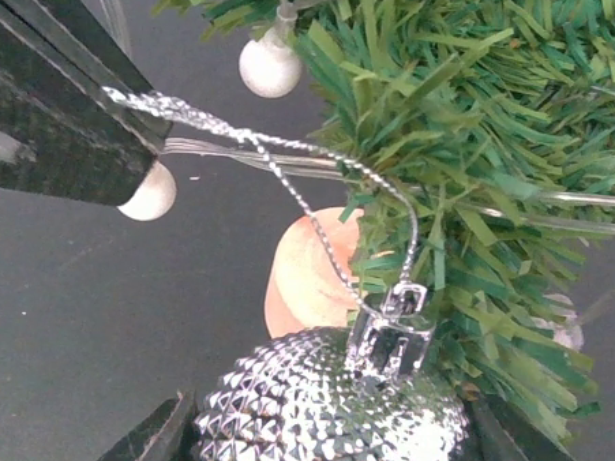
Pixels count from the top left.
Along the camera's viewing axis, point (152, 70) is 396 millimeters out.
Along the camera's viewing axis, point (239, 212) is 337 millimeters out.
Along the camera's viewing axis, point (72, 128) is 69 millimeters out.
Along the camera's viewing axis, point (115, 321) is 287 millimeters out.
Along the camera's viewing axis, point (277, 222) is 337 millimeters out.
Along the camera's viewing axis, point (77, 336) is 279 millimeters out.
